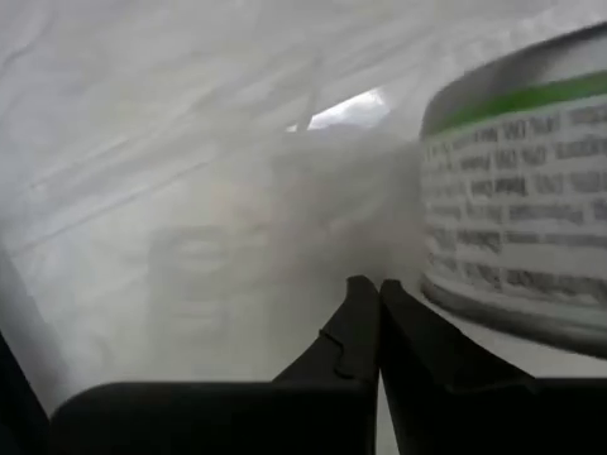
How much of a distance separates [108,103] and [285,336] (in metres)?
0.08

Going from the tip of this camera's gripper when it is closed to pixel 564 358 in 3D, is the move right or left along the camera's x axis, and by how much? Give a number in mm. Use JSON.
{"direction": "right", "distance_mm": 57}

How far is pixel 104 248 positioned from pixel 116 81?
0.04 metres

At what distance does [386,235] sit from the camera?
109mm

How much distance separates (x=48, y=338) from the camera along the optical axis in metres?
0.12

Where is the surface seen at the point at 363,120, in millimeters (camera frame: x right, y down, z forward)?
(16, -28, 106)

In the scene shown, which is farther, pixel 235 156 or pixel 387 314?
pixel 235 156

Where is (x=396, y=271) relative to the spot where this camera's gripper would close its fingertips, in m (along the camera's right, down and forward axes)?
(0.006, -0.008, 0.002)

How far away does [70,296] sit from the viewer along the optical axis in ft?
0.38

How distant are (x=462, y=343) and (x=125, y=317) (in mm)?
90

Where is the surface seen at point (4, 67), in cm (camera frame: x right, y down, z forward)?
(-7.5, -4.0, 10.9)

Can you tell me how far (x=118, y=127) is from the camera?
110mm

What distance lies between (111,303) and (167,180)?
0.04 meters

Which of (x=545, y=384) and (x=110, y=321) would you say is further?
(x=110, y=321)

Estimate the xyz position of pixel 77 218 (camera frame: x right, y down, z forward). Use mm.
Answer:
(-60, -2, 113)

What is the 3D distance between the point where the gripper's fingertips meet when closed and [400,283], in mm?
9

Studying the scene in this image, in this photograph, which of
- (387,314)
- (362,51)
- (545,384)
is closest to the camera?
(545,384)

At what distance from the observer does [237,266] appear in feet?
0.37

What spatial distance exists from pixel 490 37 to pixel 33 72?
0.382 feet

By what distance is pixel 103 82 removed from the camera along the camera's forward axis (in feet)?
0.36

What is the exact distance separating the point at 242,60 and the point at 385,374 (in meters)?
0.08

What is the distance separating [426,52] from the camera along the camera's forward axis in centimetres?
10.3

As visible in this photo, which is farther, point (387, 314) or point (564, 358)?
point (564, 358)

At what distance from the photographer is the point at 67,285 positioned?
11.6cm

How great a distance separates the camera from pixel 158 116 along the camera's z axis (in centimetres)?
10.9

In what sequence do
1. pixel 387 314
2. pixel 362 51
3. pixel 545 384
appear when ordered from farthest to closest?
1. pixel 362 51
2. pixel 387 314
3. pixel 545 384
